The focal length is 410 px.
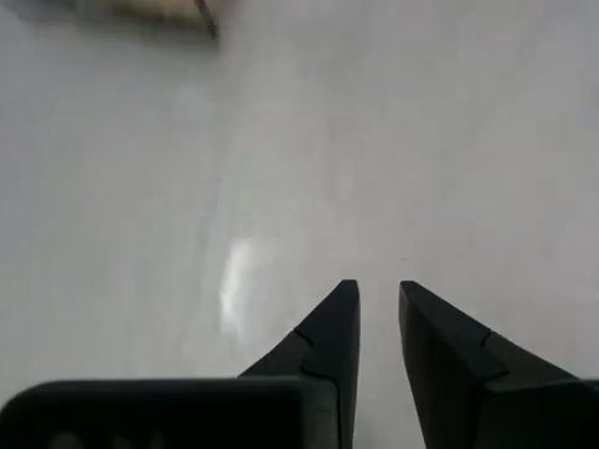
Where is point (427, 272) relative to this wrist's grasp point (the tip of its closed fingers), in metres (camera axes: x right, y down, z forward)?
(0.095, 0.024, 0.249)

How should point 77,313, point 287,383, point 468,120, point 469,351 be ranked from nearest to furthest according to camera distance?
point 287,383
point 469,351
point 77,313
point 468,120

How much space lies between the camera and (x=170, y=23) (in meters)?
0.41

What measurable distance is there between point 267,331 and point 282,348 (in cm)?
28.8

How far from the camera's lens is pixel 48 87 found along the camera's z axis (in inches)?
15.67

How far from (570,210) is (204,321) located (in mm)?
359

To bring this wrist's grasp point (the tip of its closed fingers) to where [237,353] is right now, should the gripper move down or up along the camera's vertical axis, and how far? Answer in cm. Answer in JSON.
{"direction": "down", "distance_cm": 8.8}

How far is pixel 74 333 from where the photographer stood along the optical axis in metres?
0.35

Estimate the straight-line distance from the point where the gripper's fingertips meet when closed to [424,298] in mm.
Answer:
19

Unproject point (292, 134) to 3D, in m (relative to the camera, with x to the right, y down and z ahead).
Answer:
(-0.006, -0.086, 0.387)

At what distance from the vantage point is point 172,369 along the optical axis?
34.1 cm

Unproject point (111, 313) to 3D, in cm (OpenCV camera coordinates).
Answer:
(-15.5, 7.4, 35.2)

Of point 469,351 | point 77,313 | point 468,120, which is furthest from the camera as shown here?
point 468,120

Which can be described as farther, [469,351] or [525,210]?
[525,210]

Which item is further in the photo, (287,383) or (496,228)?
(496,228)

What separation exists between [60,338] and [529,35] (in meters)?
0.54

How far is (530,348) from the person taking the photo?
1.118 feet

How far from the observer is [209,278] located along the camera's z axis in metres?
0.36

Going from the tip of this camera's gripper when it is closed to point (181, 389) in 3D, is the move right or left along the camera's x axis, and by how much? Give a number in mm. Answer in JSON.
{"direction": "left", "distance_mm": 32}

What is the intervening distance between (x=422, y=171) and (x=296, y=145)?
12.3 centimetres

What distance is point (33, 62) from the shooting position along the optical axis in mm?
404

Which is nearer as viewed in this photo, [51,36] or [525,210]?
[525,210]

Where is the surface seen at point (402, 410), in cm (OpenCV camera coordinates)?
(8.7, 15.7, 33.1)

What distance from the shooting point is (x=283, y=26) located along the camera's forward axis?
0.41 metres

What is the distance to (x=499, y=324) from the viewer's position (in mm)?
346

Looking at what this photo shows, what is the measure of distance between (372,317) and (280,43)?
0.926ft

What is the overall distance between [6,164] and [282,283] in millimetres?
266
